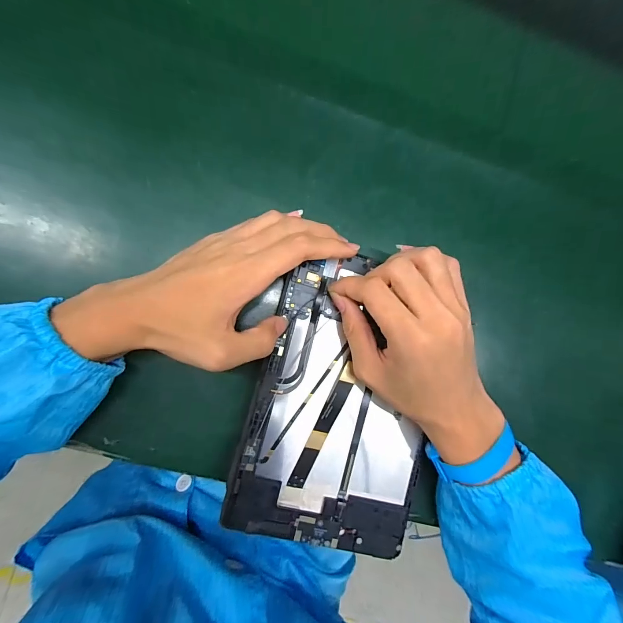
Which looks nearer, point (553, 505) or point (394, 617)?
point (553, 505)

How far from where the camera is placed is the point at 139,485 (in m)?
0.41

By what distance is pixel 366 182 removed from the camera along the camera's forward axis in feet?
1.03

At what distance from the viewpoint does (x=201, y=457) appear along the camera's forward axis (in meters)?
0.28

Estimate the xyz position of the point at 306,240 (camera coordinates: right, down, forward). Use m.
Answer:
(-0.004, -0.051, 0.238)

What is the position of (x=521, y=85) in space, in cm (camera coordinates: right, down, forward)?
(22.5, -24.1, 35.4)

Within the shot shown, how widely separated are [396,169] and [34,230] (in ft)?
1.04

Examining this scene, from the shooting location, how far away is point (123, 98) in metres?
0.28

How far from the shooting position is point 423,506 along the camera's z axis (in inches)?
12.35

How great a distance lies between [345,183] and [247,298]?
0.15 metres

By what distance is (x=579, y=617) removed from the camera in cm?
25.9

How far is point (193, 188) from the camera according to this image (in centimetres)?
29.5

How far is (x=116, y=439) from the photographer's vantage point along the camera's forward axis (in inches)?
10.77

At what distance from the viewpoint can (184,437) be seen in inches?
11.18

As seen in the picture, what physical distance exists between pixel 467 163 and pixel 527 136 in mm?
85

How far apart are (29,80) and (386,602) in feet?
4.11

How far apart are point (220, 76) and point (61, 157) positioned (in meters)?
0.15

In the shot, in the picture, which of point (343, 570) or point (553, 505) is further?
point (343, 570)

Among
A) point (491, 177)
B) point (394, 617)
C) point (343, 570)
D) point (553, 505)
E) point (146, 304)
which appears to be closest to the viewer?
point (146, 304)

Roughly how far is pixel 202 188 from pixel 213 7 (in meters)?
0.16

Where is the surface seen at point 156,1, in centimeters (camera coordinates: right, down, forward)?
(-13.3, -26.5, 28.3)

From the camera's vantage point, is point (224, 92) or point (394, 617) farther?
point (394, 617)

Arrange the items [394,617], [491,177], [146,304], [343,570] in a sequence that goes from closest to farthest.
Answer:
[146,304]
[491,177]
[343,570]
[394,617]
